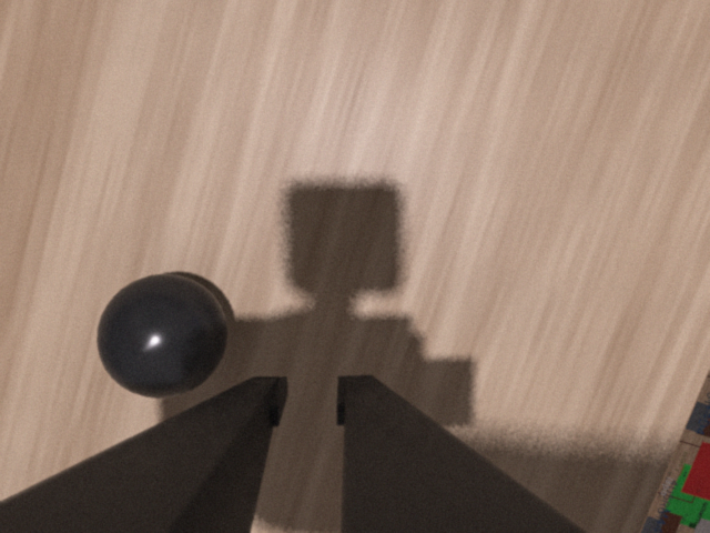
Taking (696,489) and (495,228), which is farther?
(696,489)

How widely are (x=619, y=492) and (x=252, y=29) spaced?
0.702 feet

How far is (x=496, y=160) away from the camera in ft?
0.614

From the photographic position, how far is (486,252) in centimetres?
19.2

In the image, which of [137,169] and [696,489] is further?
[696,489]

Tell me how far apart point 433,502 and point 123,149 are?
167 mm

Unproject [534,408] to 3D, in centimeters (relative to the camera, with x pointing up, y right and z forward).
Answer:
(-5.2, 6.6, 20.0)

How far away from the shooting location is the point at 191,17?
0.592ft

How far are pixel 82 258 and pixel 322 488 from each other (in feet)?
0.399

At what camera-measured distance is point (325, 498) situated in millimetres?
205

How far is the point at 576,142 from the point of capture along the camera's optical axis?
186 millimetres

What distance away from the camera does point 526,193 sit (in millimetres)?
189

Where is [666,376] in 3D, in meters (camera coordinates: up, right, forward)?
(-0.040, 0.114, 0.198)

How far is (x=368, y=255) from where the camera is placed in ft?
0.629

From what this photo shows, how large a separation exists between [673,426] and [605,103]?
0.121 metres

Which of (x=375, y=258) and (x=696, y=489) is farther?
(x=696, y=489)

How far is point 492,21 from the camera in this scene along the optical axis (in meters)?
0.181
